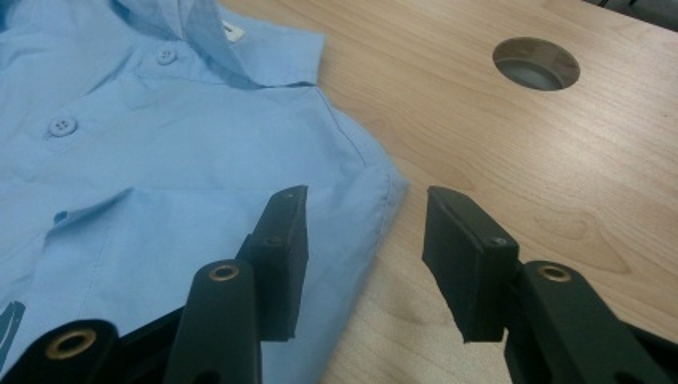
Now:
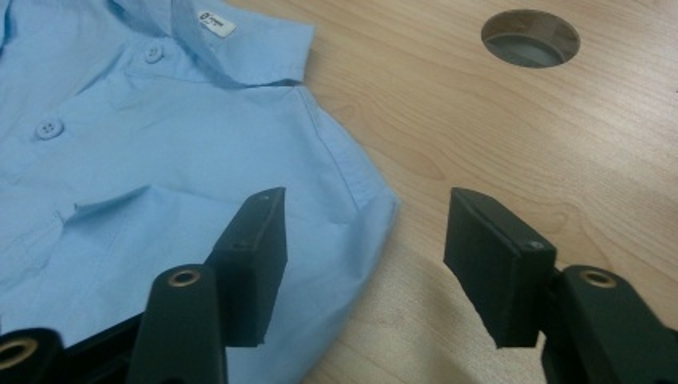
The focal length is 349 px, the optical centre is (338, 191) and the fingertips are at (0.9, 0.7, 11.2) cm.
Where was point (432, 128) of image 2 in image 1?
[458, 143]
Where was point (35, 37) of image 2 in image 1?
[36, 37]
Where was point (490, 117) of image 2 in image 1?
[508, 134]
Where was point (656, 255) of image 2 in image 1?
[666, 258]
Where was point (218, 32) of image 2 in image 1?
[228, 37]
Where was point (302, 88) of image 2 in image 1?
[319, 89]
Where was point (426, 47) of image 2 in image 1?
[443, 67]
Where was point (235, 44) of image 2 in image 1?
[249, 48]
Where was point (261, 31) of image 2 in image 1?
[273, 38]
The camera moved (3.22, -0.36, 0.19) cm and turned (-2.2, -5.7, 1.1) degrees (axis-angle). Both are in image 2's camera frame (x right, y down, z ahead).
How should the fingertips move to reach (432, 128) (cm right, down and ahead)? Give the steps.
In image 1: (458, 143)
Lens distortion: small
Without the rotation = (458, 143) rotated by (2.2, 5.7, -1.1) degrees = (498, 124)
Parallax in x = 498 - 432 = 66 px
Pixels from centre = 498 - 338 = 160 px
Depth = (focal length * move right - pixels from centre * move ahead) / parallax = (349 * 3.22 - 160 * 0.19) / 66 = (1123.78 - 30.4) / 66 = 1093.38 / 66 = 16.6 cm
Right of the camera = (x - centre x) * depth / focal length = (432 - 338) * 16.6 / 349 = 4.5 cm
Down from the camera = (y - centre y) * depth / focal length = (128 - 191) * 16.6 / 349 = -3.0 cm
From the fingertips = (right, down, depth) - fingertips = (4.5, -3.0, 16.6) - (0.9, 0.7, 11.2) = (3.6, -3.7, 5.4) cm
Between the fingers? no
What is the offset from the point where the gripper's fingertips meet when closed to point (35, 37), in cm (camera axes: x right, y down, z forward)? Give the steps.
In image 1: (36, 37)
Lens distortion: small
Without the rotation = (36, 37) rotated by (2.2, 5.7, -1.1) degrees = (85, 38)
Parallax in x = 85 - 35 = 50 px
Pixels from centre = 85 - 338 = -253 px
Depth = (focal length * move right - pixels from centre * move ahead) / parallax = (349 * 3.22 - (-253) * 0.19) / 50 = (1123.78 - (-48.07)) / 50 = 1171.85 / 50 = 23.4 cm
Right of the camera: about -20.5 cm
Down from the camera: about -10.4 cm
From the fingertips = (right, down, depth) - fingertips = (-20.5, -10.4, 23.4) - (0.9, 0.7, 11.2) = (-21.4, -11.1, 12.2) cm
Between the fingers? no
